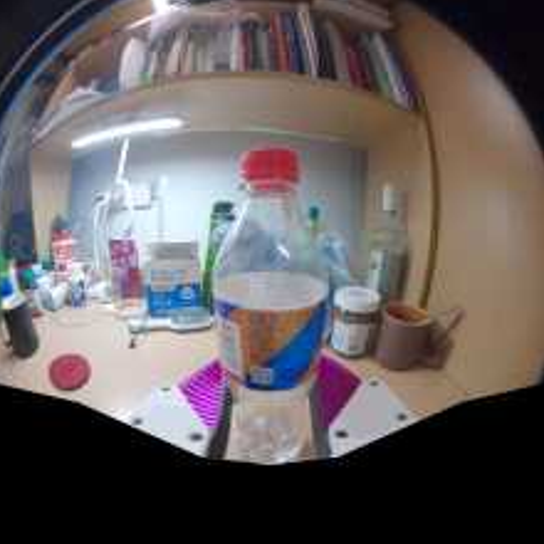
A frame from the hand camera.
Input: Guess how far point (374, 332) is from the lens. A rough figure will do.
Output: Somewhere near 0.35 m.
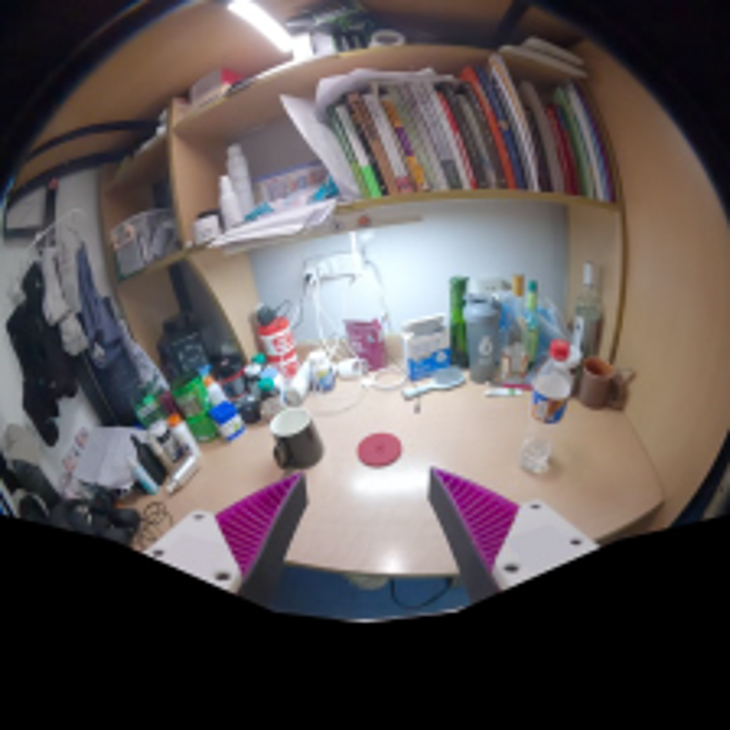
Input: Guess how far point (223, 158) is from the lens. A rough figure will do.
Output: Somewhere near 0.59 m.
